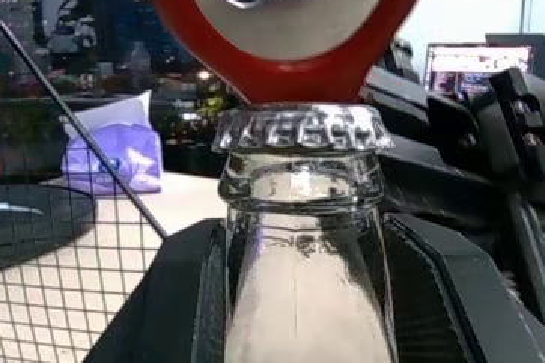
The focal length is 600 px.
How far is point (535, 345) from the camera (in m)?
0.064
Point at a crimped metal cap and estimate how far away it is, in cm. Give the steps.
Position in the image: (283, 127)
Edge pixels: (219, 128), (384, 128)
Apparent size = 384 − 219 = 165 px
True size ≈ 2.4 cm
Depth = focal length × true size / apparent size = 600 × 2.4 / 165 = 8.7 cm
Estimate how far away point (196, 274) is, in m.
0.079
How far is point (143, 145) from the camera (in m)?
0.727
